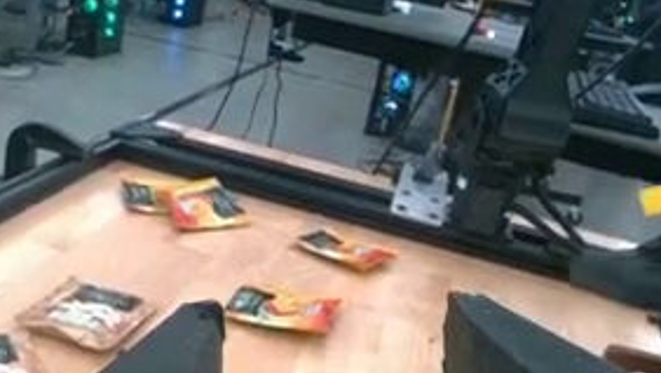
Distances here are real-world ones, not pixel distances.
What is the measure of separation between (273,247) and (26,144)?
25.9cm

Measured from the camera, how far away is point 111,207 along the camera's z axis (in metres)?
0.640

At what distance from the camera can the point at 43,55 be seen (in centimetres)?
469.4

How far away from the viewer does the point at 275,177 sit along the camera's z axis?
77.2cm

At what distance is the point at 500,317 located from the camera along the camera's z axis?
0.316 feet

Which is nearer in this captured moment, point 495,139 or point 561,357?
point 561,357

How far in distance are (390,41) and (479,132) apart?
553mm

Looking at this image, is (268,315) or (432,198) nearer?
(268,315)

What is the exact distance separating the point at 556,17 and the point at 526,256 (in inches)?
8.49

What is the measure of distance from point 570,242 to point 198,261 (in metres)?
0.359

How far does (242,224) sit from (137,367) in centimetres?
58.7

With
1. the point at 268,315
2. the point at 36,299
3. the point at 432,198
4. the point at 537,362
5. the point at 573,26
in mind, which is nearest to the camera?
the point at 537,362

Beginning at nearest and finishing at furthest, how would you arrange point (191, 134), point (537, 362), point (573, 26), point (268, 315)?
point (537, 362) → point (268, 315) → point (573, 26) → point (191, 134)

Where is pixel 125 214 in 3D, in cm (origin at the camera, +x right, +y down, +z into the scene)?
(-17.5, 2.4, 63.0)

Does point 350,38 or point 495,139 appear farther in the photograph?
point 350,38

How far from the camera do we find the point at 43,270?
19.96 inches

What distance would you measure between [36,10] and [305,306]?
4.572 m

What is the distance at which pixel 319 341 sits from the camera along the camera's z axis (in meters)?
0.509

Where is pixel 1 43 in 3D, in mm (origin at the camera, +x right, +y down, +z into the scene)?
(-2056, -893, 4544)

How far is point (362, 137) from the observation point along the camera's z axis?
3.750m

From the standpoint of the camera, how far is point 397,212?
735 mm

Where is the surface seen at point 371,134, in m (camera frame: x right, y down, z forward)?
(0.193, -0.258, 3.832)

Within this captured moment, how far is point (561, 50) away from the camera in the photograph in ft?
2.153
